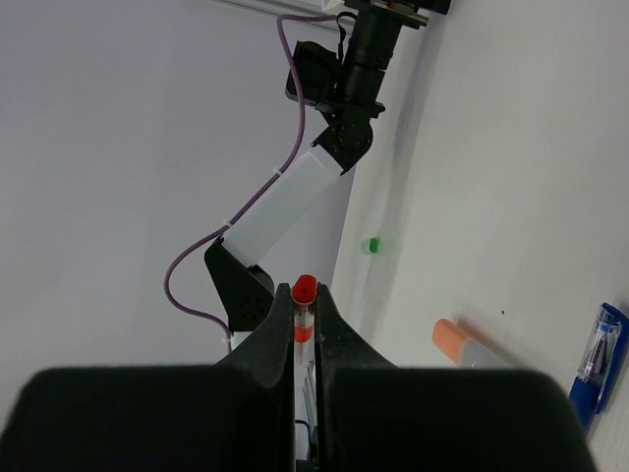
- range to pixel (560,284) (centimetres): 21.3
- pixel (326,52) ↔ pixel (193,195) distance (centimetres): 44.1
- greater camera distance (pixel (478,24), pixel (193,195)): pixel (193,195)
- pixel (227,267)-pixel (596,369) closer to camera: pixel (596,369)
